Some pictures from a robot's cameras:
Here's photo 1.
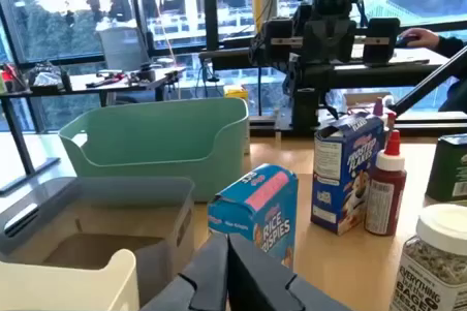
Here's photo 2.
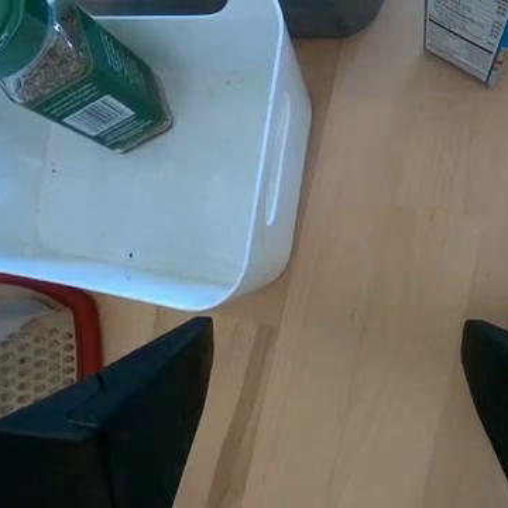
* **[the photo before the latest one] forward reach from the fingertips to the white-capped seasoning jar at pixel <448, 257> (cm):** 9
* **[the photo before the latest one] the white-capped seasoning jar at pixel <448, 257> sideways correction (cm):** 15 to the right
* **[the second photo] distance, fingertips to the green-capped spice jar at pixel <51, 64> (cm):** 18
